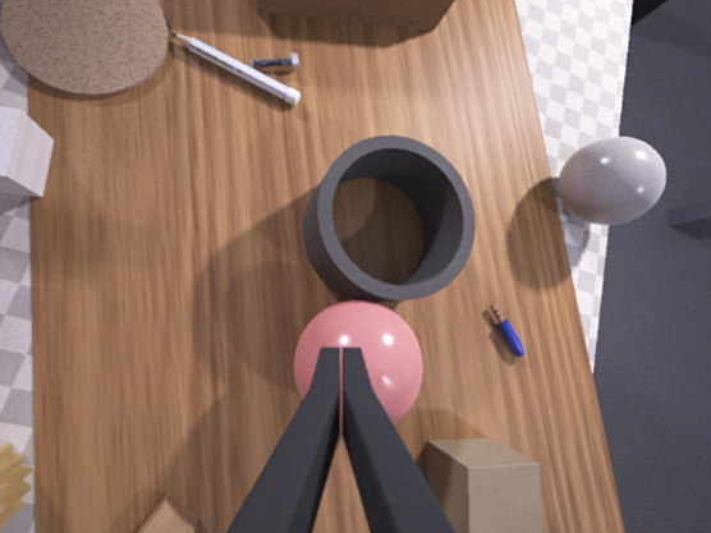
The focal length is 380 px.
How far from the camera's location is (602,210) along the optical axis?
25.8cm

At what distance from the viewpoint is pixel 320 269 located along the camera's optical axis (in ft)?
0.725

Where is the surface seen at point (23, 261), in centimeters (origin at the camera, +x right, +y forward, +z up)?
(-17.4, 19.0, 0.3)

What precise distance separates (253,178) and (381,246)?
0.303 ft

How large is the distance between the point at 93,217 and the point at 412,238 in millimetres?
191

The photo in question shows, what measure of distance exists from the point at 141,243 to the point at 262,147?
0.302 feet

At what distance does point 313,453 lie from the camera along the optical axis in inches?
3.36

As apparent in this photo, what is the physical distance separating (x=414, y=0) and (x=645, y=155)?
0.180 meters

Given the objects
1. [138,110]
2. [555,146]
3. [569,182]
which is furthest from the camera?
[555,146]

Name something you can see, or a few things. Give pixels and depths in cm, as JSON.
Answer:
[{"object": "ball", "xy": [380, 350], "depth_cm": 17.3}, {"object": "plug", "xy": [508, 332], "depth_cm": 26.2}, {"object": "pencil", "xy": [239, 69], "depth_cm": 22.8}, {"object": "block", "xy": [164, 531], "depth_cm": 18.4}]

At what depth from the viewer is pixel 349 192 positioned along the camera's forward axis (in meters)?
0.248

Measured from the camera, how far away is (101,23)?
210mm

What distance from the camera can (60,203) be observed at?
19.7cm

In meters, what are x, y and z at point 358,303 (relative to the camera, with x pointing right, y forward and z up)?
(0.001, 0.195, -0.019)

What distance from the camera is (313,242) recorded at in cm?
20.8

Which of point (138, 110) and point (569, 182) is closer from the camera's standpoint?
point (138, 110)

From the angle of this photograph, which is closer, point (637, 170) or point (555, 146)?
point (637, 170)

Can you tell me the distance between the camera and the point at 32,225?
19.2 cm
